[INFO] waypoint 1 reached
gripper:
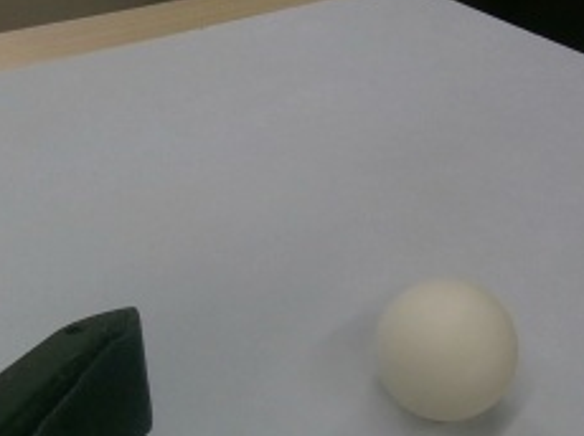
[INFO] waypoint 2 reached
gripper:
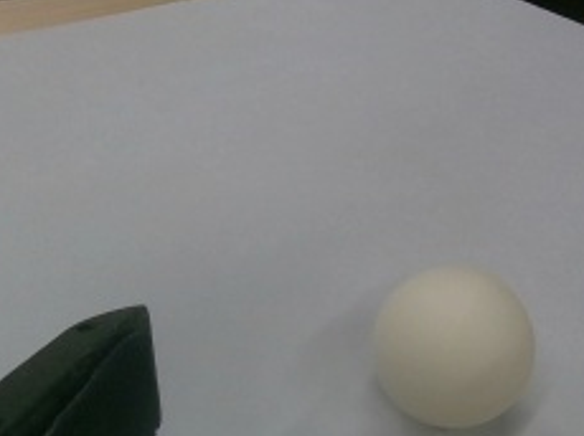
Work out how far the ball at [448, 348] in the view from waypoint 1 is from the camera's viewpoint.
140 millimeters.
